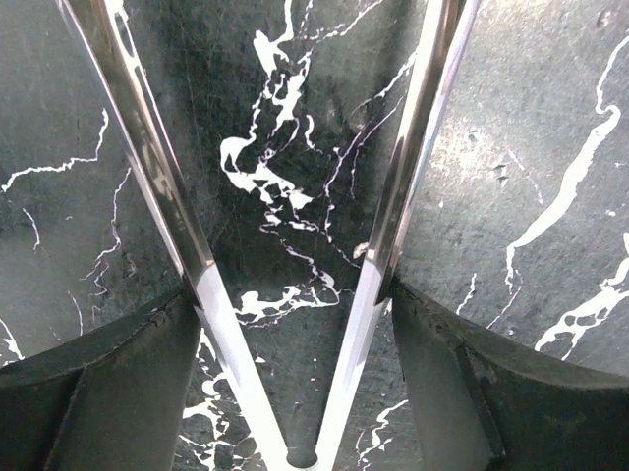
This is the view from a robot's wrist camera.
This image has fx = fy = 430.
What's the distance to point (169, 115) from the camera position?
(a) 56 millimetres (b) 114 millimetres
(b)

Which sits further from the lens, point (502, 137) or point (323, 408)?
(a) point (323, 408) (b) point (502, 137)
(a)

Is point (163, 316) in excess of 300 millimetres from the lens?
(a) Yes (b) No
(b)

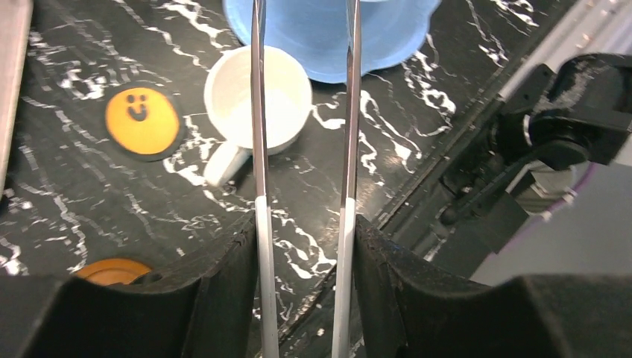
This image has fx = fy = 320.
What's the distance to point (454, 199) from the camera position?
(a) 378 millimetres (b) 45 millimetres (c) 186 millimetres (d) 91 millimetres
(a)

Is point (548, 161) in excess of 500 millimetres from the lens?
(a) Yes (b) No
(b)

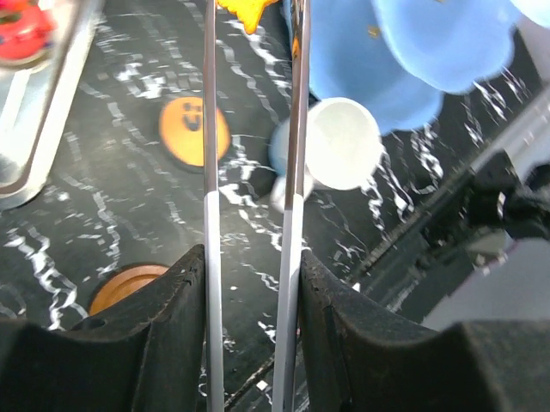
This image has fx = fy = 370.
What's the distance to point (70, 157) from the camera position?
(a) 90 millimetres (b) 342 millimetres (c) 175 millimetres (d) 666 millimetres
(b)

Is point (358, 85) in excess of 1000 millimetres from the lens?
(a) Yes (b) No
(b)

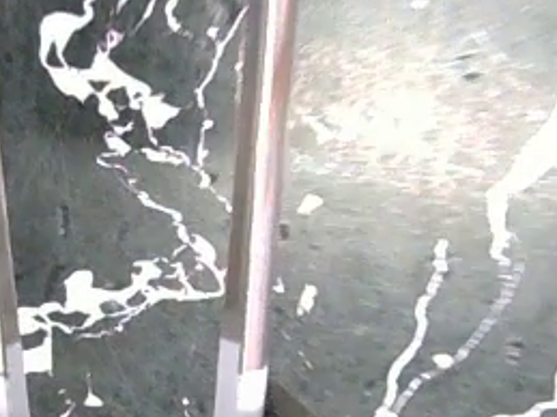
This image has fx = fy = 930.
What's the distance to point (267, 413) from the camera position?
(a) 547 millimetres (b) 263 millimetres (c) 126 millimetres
(c)

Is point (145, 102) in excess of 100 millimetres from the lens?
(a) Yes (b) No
(a)

